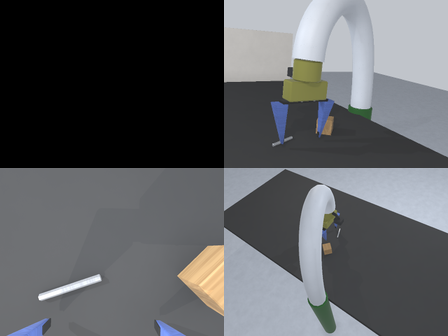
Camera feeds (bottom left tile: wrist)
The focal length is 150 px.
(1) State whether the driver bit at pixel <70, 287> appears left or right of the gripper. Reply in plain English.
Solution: Measured against the claw, the driver bit at pixel <70, 287> lies left.
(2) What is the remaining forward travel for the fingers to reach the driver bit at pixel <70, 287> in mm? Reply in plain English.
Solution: Along the gripper's pointing direction, the driver bit at pixel <70, 287> lies ahead of the fingertips by 6 mm.
